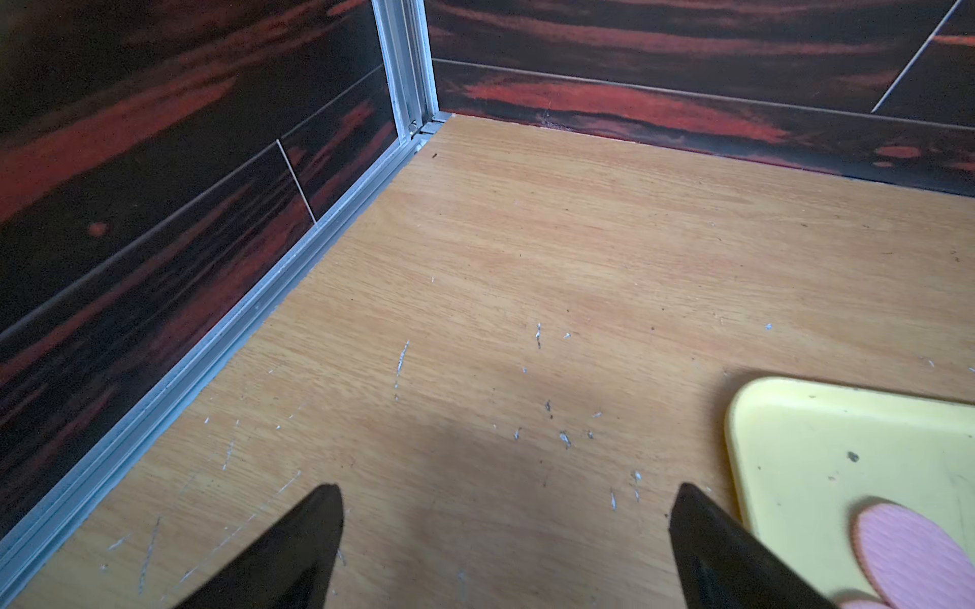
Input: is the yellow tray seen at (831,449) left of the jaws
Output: no
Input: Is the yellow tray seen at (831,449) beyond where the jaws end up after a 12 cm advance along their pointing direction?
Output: no
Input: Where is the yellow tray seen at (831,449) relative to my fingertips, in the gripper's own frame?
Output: right 16.6 cm, down 4.8 cm, forward 6.0 cm
